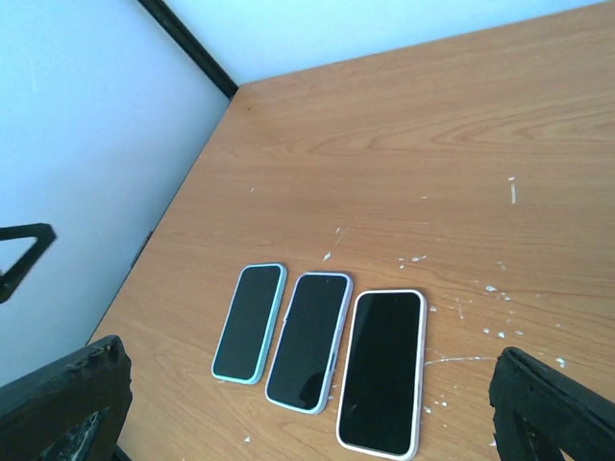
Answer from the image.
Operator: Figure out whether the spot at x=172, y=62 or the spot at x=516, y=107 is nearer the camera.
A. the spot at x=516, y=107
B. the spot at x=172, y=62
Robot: A
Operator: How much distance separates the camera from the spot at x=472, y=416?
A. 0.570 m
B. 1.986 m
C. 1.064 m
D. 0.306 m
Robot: D
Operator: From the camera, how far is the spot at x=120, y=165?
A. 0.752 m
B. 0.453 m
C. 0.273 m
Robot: A
